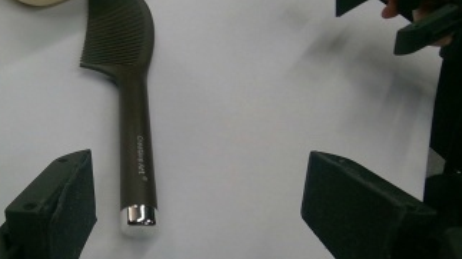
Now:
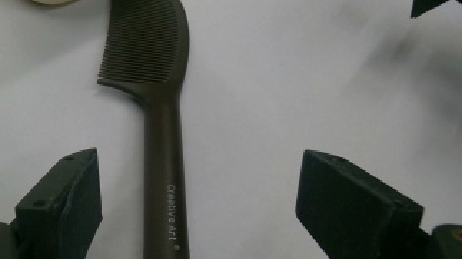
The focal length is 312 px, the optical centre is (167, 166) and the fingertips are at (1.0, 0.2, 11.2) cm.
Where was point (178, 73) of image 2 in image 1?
[145, 57]
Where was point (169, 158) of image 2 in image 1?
[138, 119]
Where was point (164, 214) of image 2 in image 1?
[135, 157]
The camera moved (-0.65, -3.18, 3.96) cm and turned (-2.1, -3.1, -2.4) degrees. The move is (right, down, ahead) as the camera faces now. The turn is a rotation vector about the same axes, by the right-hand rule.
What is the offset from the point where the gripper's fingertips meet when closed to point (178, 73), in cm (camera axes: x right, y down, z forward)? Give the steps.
Same point in image 1: (145, 57)
Lens distortion: small
Without the rotation = (145, 57) rotated by (2.1, 3.1, 2.4) degrees = (167, 44)
Disparity in y = 44 − 73 = -29 px
Pixels from centre = 44 − 166 = -122 px
Depth = (focal length × move down − pixels from centre × move ahead) ÷ disparity = (312 × (-3.18) − (-122) × 3.96) ÷ (-29) = (-992.16 − (-483.12)) ÷ (-29) = -509.04 ÷ (-29) = 17.6 cm
Right of the camera = (x − centre x) × depth ÷ focal length = (178 − 167) × 17.6 ÷ 312 = 0.6 cm
Down from the camera = (y − centre y) × depth ÷ focal length = (73 − 166) × 17.6 ÷ 312 = -5.2 cm
From the fingertips = (right, down, depth) − fingertips = (0.6, -5.2, 17.6) − (1.0, 0.2, 11.2) = (-0.4, -5.4, 6.4) cm
Between the fingers? no
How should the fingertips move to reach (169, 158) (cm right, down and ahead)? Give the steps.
Same point in image 1: (138, 119)
Lens distortion: small
Without the rotation = (138, 119) rotated by (2.1, 3.1, 2.4) degrees = (157, 107)
Disparity in y = 107 − 158 = -51 px
Pixels from centre = 107 − 166 = -59 px
Depth = (focal length × move down − pixels from centre × move ahead) ÷ disparity = (312 × (-3.18) − (-59) × 3.96) ÷ (-51) = (-992.16 − (-233.64)) ÷ (-51) = -758.52 ÷ (-51) = 14.9 cm
Right of the camera = (x − centre x) × depth ÷ focal length = (169 − 167) × 14.9 ÷ 312 = 0.1 cm
Down from the camera = (y − centre y) × depth ÷ focal length = (158 − 166) × 14.9 ÷ 312 = -0.4 cm
From the fingertips = (right, down, depth) − fingertips = (0.1, -0.4, 14.9) − (1.0, 0.2, 11.2) = (-0.9, -0.6, 3.7) cm
Between the fingers? no
